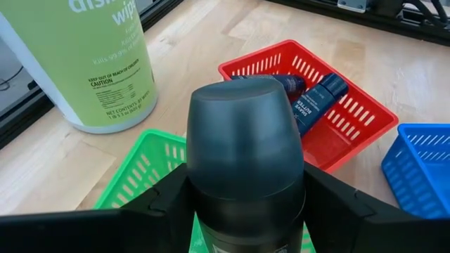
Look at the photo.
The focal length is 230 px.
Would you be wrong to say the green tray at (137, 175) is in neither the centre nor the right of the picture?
no
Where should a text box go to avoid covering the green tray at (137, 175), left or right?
right
